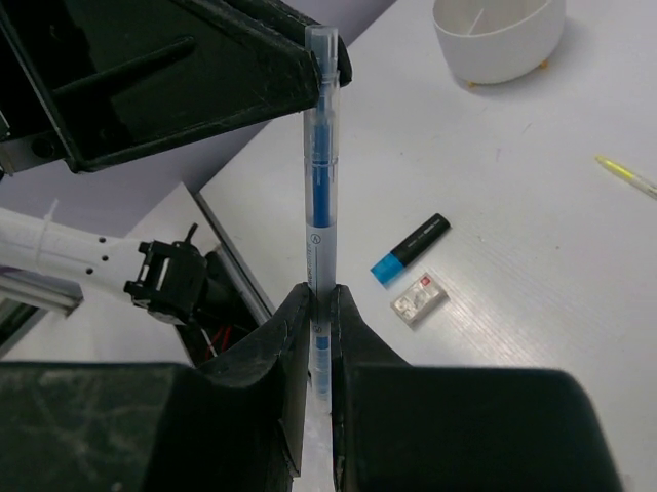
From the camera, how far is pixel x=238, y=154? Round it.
About 28 in
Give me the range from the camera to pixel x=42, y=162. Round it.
About 5 in
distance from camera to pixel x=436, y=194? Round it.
About 19 in
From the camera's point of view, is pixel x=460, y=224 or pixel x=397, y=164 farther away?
Pixel x=397, y=164
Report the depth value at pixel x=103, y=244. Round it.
About 17 in
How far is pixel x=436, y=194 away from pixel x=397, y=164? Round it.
About 3 in
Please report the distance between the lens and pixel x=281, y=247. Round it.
About 22 in
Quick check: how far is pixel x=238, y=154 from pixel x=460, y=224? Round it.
About 17 in
